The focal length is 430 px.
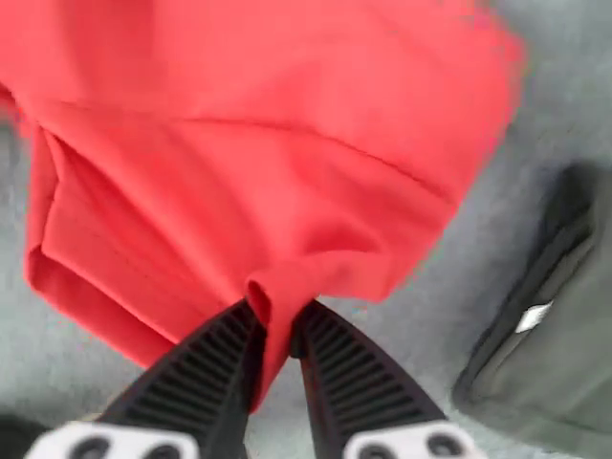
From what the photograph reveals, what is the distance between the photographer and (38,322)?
9.79 inches

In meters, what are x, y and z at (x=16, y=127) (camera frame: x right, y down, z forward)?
(-0.146, -0.050, 0.211)

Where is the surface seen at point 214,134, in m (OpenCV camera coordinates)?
(-0.046, -0.044, 0.199)

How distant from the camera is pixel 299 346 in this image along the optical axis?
122 mm

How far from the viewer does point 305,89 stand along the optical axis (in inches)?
7.83

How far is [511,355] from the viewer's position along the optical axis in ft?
0.767

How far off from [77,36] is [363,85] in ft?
0.413

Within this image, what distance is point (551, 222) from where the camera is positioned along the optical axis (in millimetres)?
226

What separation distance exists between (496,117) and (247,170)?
12.0cm

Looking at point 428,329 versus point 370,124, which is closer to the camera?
point 370,124

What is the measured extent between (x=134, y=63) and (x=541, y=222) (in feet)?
0.716

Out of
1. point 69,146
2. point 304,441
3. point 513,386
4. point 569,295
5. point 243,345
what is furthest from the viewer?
point 304,441

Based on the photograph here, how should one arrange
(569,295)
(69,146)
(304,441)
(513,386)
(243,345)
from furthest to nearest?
(304,441), (513,386), (569,295), (69,146), (243,345)

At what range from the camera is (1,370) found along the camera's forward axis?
0.260m

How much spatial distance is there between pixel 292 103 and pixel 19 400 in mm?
249

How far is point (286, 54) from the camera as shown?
0.194 m

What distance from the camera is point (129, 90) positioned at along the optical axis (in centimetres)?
19.7

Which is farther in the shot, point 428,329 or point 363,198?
point 428,329

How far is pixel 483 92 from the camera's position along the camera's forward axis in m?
0.199

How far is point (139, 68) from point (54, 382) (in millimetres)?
197

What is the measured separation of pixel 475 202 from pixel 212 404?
0.609 feet

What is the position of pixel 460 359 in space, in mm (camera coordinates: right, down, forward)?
(89, 79, 264)

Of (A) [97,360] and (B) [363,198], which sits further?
(A) [97,360]
